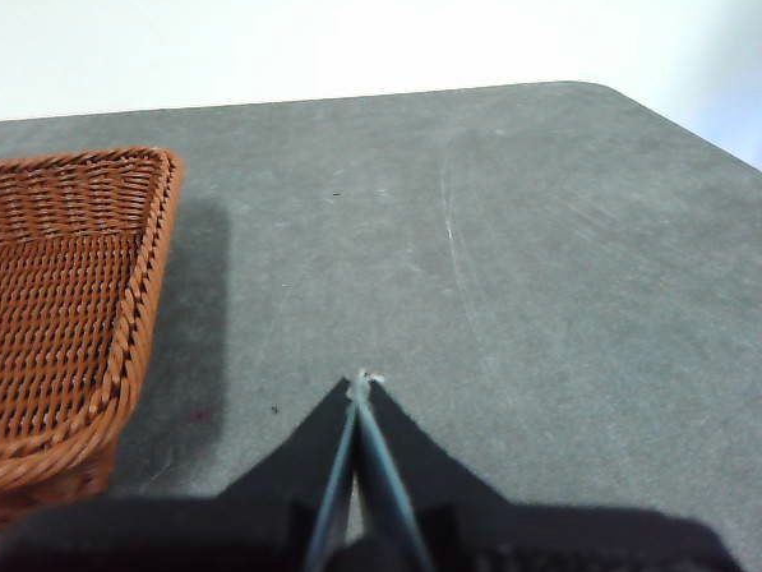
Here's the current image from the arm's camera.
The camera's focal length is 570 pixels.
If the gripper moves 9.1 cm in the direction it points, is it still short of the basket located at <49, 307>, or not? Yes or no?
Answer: Yes
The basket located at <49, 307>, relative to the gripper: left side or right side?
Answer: Left
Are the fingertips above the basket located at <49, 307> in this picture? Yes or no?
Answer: No
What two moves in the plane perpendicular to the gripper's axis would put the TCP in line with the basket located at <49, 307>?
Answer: 18.8 cm to the left, then 6.9 cm down
